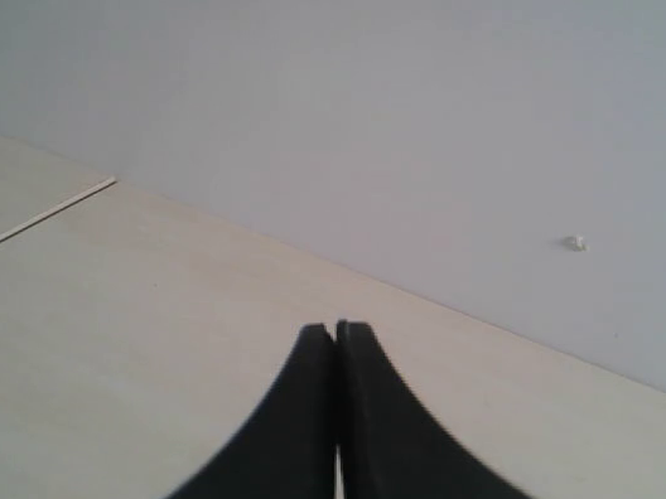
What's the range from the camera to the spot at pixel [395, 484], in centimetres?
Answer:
6.9cm
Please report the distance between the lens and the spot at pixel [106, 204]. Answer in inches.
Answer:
28.2in
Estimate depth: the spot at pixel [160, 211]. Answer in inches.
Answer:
29.4in
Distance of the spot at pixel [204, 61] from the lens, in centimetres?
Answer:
66.0cm
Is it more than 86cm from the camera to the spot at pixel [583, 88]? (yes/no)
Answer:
no
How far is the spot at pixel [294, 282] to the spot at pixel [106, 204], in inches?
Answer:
9.4in
